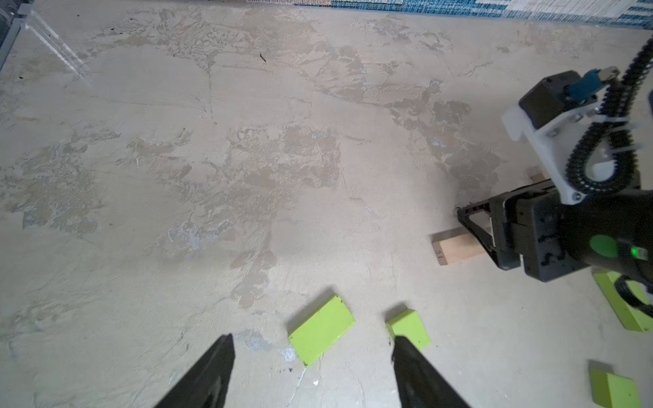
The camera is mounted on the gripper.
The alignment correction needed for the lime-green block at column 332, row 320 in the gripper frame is 2 cm to the right and 11 cm down.
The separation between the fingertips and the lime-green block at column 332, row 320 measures 14 cm.
